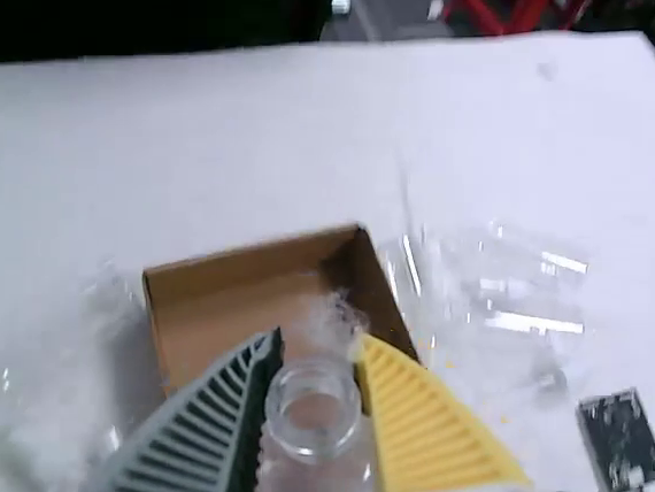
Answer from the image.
The estimated depth of pixel 2,107 from the camera is 37.6 centimetres.
Along the camera's viewing axis, pixel 421,275 is 40.6 centimetres out.
The estimated depth of pixel 623,145 from the camera is 50.4 centimetres.
The distance between the lens and pixel 321,258 is 37.8 centimetres.
The camera sees pixel 601,382 at a depth of 41.2 centimetres.
Of pixel 245,386 and pixel 161,145, the one with the larger depth is pixel 161,145.
The direct distance between pixel 601,382 and pixel 321,258 works out to 24.1 centimetres.
